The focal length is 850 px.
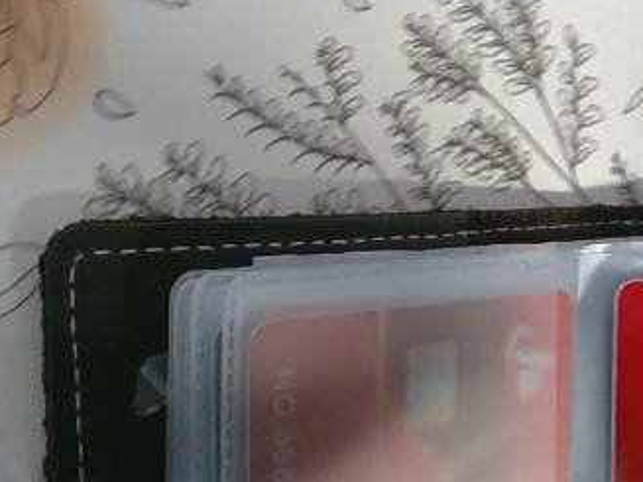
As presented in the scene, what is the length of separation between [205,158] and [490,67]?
49mm

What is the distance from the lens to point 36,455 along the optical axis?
10.1 centimetres

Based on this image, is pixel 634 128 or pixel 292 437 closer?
pixel 292 437

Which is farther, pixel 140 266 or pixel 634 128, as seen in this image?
pixel 634 128

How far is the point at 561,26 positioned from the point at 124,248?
0.082m

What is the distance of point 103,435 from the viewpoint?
0.326 feet

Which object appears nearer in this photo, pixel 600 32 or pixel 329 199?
pixel 329 199

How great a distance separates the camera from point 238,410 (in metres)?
0.099

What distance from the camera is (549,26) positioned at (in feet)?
0.448

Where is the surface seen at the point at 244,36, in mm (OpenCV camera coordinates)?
(-10, -26, 111)

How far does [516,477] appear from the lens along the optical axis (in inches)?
4.69

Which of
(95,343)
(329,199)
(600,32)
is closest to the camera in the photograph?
(95,343)

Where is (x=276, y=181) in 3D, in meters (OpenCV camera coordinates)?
(-0.006, -0.008, 0.114)

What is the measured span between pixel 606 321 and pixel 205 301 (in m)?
0.064

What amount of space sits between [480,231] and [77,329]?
2.26 inches

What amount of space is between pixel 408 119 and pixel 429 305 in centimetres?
3.0

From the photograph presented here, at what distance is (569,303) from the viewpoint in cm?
12.2

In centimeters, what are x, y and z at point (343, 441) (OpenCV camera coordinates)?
(0.3, 2.5, 10.5)

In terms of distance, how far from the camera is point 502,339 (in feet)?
0.380

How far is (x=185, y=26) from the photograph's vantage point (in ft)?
0.351

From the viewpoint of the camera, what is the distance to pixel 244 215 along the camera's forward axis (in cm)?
11.2

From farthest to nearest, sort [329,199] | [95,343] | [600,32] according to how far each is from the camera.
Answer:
[600,32] → [329,199] → [95,343]

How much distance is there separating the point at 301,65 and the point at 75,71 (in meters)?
0.030
